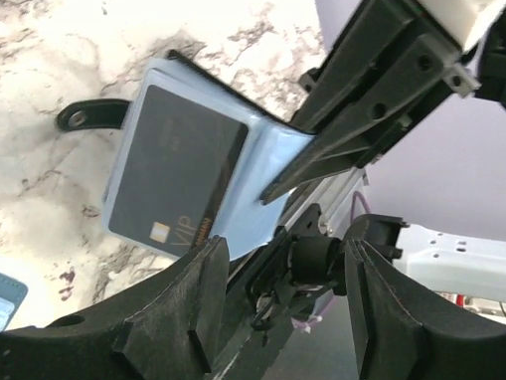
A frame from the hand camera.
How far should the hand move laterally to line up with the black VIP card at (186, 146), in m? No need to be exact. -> 0.05 m to the left
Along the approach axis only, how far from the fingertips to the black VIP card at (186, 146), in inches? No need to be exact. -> 3 in
